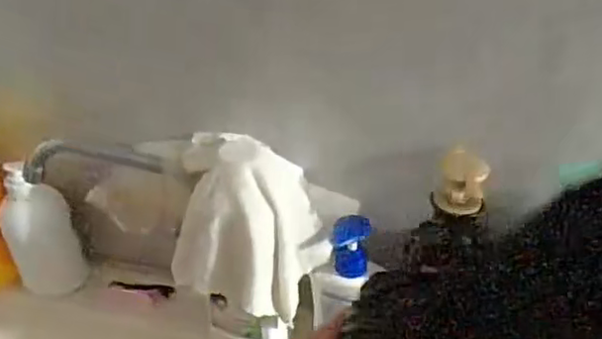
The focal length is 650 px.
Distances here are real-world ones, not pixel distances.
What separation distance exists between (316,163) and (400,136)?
0.092m

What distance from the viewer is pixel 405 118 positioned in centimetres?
56.2

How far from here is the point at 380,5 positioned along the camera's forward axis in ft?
1.814

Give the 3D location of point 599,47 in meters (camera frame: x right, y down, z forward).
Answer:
(0.226, -0.093, 0.499)

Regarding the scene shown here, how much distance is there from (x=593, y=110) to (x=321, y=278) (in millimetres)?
275

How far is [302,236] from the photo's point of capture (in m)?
0.578

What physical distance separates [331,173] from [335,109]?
0.202ft

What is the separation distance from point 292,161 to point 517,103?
0.699 ft

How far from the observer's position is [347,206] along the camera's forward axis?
1.989 feet

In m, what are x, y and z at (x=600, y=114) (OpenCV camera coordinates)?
(0.235, -0.043, 0.518)

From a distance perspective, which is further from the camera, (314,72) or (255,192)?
(314,72)

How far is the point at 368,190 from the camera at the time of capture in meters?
0.597

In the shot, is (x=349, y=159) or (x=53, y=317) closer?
(x=349, y=159)

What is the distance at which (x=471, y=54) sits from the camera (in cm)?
53.1

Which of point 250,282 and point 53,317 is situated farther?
point 53,317

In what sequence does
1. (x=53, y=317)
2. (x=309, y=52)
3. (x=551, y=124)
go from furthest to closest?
1. (x=53, y=317)
2. (x=309, y=52)
3. (x=551, y=124)

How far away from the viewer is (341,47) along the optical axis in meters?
0.581

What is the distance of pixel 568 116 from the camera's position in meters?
0.529

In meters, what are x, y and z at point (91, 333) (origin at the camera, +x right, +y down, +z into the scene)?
(-0.254, 0.199, 0.775)

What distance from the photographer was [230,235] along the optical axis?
0.554 metres

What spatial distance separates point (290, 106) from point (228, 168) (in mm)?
109

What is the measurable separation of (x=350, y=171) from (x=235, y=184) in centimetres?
11.9

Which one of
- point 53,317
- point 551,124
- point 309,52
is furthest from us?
point 53,317
